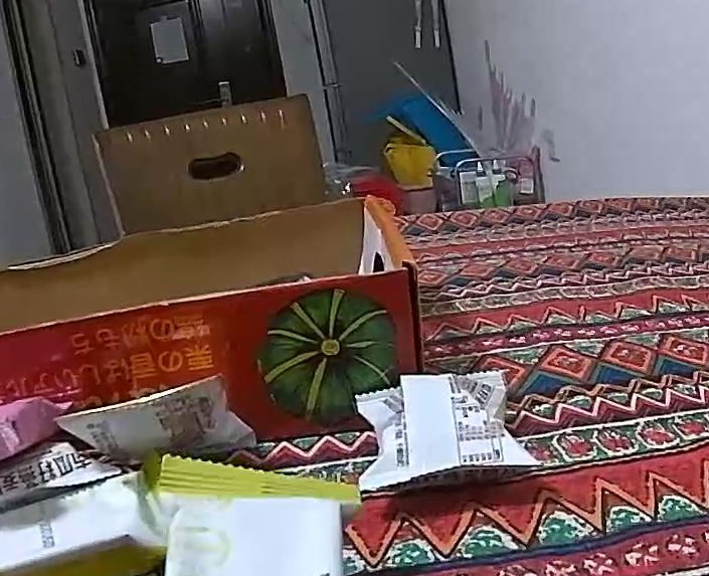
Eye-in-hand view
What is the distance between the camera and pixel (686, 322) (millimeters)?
About 424 mm from the camera.
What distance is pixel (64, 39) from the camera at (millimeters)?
Roughly 4268 mm.
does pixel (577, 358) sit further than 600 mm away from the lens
No.
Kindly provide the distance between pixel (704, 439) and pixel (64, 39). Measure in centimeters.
About 471.1 cm apart.
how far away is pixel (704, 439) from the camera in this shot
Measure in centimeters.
Estimated at 28.1 cm.
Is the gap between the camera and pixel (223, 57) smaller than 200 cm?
No.
